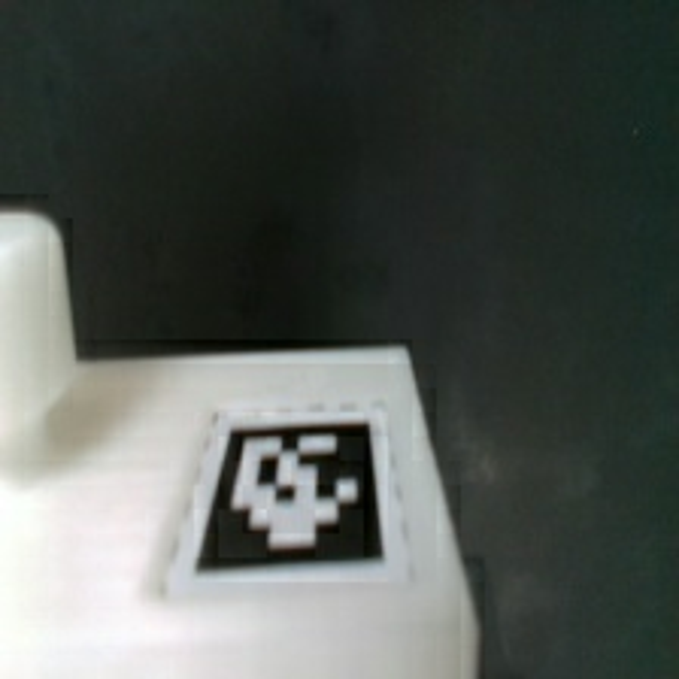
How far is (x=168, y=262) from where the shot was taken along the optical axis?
0.128 metres

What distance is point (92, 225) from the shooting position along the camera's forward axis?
12.6 centimetres

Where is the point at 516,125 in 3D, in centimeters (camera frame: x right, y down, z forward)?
(4.5, -3.0, 12.5)

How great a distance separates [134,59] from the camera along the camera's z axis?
0.386ft

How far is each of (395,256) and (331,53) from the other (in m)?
0.034

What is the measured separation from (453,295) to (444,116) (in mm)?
28

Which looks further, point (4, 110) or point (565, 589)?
point (565, 589)

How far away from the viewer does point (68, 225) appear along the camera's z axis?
0.411 ft

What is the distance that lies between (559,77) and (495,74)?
0.65 inches

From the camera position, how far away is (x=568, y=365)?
13.9 cm

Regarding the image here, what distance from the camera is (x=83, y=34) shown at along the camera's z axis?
116mm

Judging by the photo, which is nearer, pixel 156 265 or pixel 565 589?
pixel 156 265

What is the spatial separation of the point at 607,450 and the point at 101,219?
14.9 cm

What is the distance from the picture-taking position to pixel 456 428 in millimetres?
142

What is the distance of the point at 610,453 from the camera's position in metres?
0.145

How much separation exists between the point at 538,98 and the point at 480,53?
1.7cm

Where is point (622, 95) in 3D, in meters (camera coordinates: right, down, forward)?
(0.072, -0.035, 0.124)

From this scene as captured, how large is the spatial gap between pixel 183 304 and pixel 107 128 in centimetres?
3.1

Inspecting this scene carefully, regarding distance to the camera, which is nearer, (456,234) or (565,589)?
(456,234)

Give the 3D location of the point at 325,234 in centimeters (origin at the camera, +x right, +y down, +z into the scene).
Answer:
(-0.5, -1.5, 12.8)

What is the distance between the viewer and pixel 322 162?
0.408 ft
